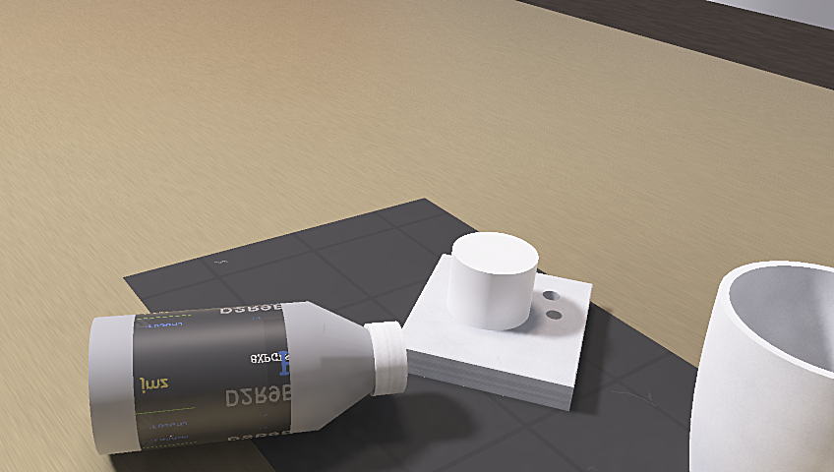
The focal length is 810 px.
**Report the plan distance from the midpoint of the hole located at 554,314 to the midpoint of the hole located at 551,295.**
0.018 m

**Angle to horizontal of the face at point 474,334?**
0 degrees

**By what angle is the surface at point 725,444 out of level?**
85 degrees

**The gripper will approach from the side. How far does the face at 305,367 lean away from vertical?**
37 degrees

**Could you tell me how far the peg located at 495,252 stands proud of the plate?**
0.031 m

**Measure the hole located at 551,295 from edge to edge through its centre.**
0.009 m

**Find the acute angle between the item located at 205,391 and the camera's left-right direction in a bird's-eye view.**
14 degrees

